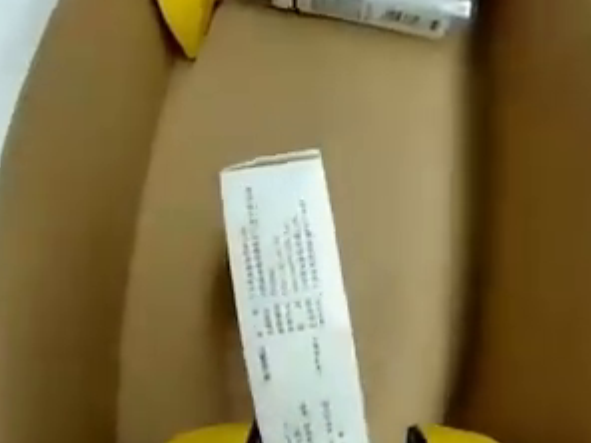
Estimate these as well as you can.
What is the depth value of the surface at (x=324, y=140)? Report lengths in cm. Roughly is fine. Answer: 18
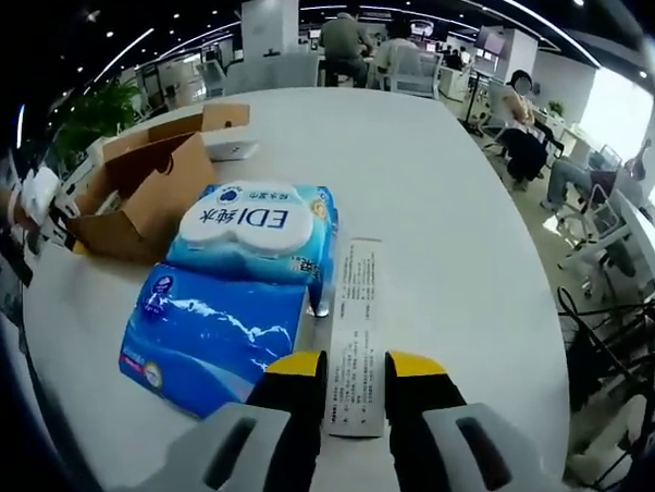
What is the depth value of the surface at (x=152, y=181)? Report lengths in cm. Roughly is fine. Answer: 19
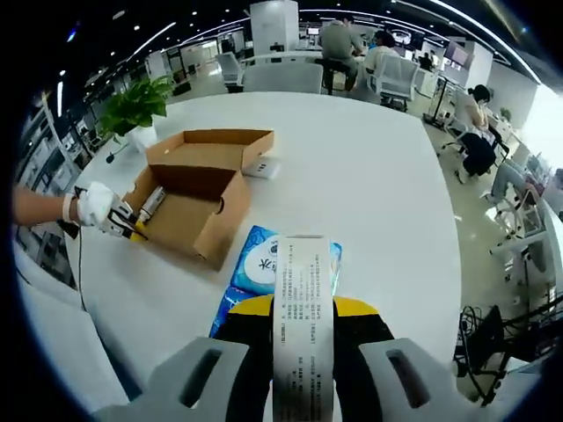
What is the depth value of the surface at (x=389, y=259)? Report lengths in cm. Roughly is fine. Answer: 30
